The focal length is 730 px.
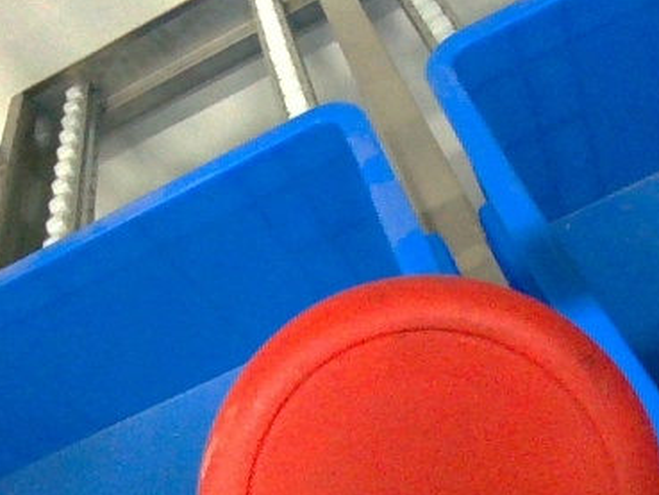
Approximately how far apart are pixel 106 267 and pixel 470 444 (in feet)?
1.31

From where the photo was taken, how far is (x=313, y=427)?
6.1cm

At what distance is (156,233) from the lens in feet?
1.39

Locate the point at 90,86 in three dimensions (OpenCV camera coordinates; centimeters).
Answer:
(-32.5, -21.8, 101.5)

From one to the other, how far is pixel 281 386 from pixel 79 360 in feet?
1.49

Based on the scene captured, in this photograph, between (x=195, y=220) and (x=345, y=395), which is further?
(x=195, y=220)

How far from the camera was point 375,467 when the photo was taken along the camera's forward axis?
6.0cm

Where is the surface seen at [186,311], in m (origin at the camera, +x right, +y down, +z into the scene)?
(-0.092, 0.041, 0.466)

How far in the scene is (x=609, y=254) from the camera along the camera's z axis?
0.45m

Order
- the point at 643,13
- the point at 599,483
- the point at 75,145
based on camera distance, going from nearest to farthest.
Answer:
the point at 599,483 → the point at 643,13 → the point at 75,145

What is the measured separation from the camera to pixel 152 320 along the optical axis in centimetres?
46.8

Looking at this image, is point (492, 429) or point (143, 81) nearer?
point (492, 429)

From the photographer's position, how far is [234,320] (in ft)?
1.57

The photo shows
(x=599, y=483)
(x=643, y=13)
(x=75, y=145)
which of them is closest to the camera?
(x=599, y=483)

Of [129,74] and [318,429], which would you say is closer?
[318,429]

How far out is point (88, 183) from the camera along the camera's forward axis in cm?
89.4

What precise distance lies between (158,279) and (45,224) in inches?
19.60

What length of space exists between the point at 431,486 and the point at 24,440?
0.53 meters

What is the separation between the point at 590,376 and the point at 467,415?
1.1cm

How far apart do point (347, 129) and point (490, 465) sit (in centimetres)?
33.2

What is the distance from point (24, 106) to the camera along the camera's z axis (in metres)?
0.99

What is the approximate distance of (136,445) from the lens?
20.07 inches

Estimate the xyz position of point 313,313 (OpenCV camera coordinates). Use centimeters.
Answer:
(-0.1, 0.6, 6.5)
